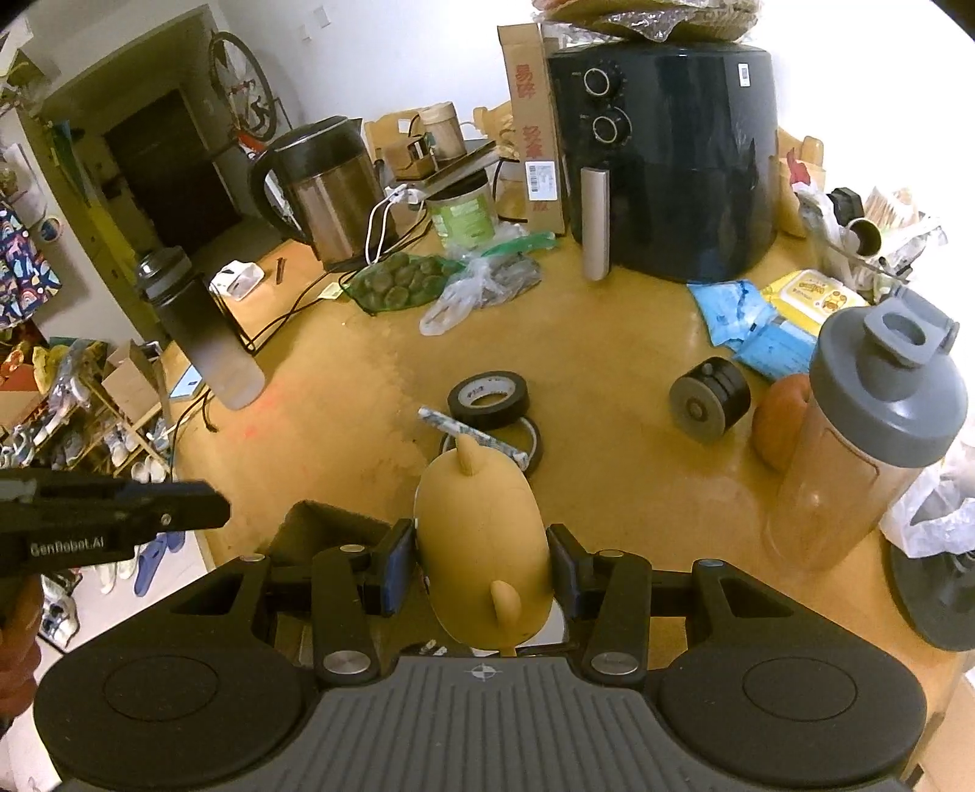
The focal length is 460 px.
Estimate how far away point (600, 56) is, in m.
0.34
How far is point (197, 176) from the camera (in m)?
3.42
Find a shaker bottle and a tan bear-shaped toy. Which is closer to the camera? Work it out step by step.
Shaker bottle: at (872, 439), depth ≈ 14.1 cm
Tan bear-shaped toy: at (482, 549), depth ≈ 10.7 cm
Comparison: 10.7 < 14.1
Closer: tan bear-shaped toy
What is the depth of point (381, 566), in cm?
9.6
